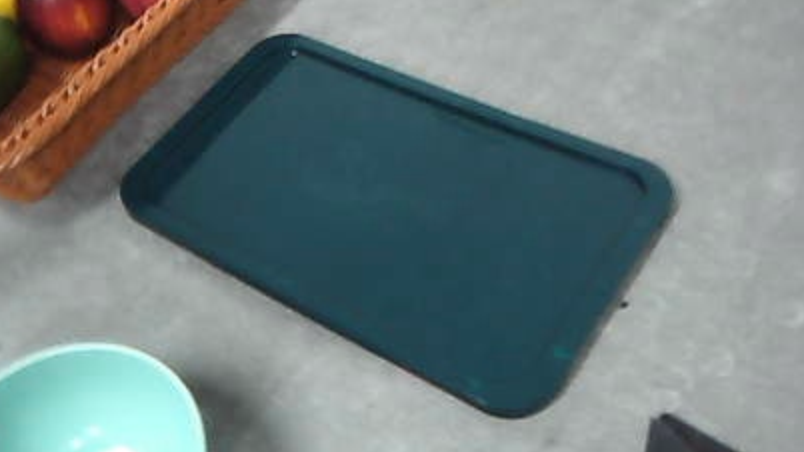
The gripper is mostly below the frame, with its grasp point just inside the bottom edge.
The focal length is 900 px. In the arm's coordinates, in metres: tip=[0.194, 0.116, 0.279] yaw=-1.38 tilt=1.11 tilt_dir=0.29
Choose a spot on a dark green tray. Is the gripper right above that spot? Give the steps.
Dark green tray: pixel (403, 219)
Spot straight below the gripper: below the picture
Error right in the picture ≈ 0.000 m
Error up in the picture ≈ 0.257 m
Picture right, in the arm's axes = (cos(yaw), sin(yaw)) = (cos(-1.38), sin(-1.38)) = (0.190, -0.982)
Picture up, in the arm's axes = (-sin(yaw), cos(yaw)) = (0.982, 0.190)
Move = error right × picture right + error up × picture up = 0.000 × (0.190, -0.982) + 0.257 × (0.982, 0.190) = (0.252, 0.049) m
Target = tip + move = (0.194, 0.116) + (0.252, 0.049) = (0.446, 0.165) m
Distance to move = √(0.252² + 0.049²) = 0.257 m
Lined up (within 0.02 m)? 0.257 ≥ 0.02, so no
